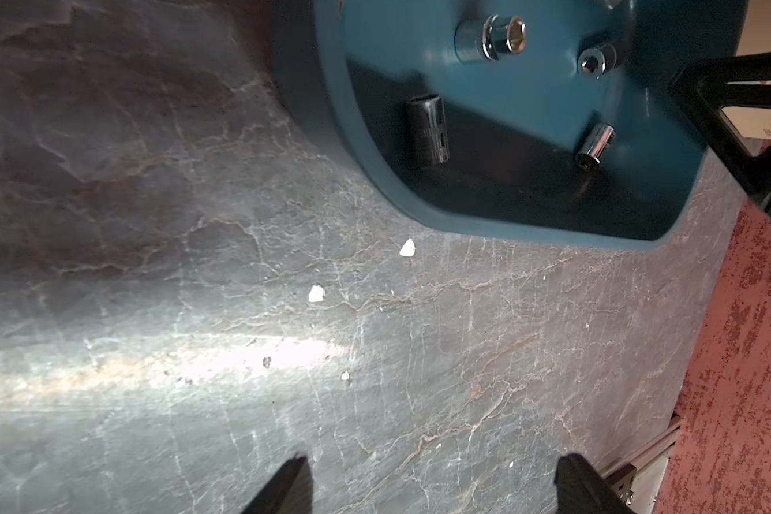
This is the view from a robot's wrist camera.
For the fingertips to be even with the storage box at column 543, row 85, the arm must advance 17 cm.
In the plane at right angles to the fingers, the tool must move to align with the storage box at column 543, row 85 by 6 cm right and 7 cm up.
